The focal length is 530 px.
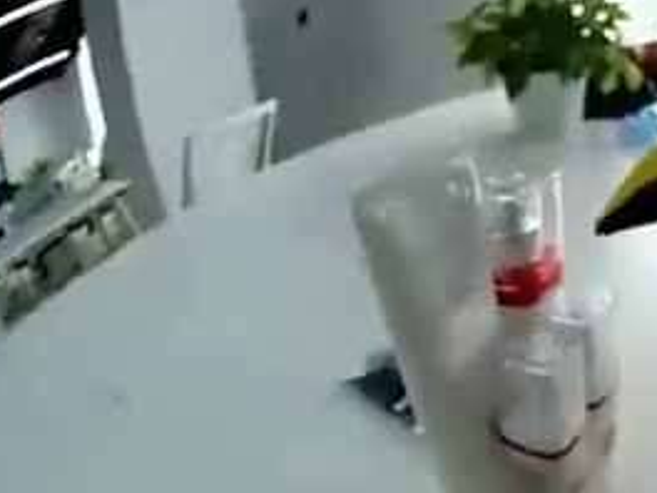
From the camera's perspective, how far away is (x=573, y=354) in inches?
6.47

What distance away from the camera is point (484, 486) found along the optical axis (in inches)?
7.43

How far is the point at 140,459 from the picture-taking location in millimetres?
387

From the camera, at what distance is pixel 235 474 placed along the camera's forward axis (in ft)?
1.092

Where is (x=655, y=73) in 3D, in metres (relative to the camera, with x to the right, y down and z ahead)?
(0.766, -0.497, 1.124)

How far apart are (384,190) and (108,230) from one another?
359.9cm

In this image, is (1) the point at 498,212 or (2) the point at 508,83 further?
(2) the point at 508,83

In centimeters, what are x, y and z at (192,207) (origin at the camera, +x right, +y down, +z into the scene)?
(-29.8, -9.4, 112.3)

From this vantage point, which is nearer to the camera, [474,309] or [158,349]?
[474,309]

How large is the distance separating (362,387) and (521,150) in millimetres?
634

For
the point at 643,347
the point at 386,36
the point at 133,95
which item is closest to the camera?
the point at 643,347

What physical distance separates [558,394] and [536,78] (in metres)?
0.848

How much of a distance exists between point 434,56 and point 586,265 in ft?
7.785

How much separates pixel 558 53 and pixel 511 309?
0.823 m

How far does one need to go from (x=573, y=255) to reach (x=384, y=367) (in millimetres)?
222

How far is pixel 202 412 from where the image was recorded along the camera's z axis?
413mm

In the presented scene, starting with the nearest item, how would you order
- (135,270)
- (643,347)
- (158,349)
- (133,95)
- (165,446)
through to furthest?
(643,347) → (165,446) → (158,349) → (135,270) → (133,95)

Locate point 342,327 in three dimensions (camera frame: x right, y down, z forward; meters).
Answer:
(0.012, 0.070, 0.459)

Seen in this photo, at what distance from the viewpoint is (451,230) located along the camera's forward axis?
0.168 meters

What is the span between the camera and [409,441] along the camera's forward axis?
305 millimetres

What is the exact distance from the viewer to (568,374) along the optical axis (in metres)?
0.162

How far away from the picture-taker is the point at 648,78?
112.2 centimetres

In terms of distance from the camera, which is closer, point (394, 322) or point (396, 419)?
point (394, 322)
